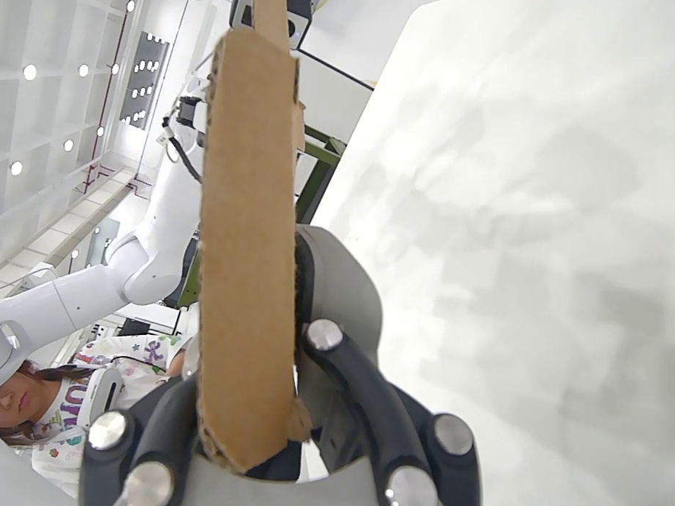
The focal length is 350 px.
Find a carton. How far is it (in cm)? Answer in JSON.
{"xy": [247, 171], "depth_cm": 7.6}
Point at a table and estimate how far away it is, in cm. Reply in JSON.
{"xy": [566, 245], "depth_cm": 22.6}
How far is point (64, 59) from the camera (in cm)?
501.4
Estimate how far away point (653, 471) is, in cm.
14.6
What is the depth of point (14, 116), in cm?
453.2
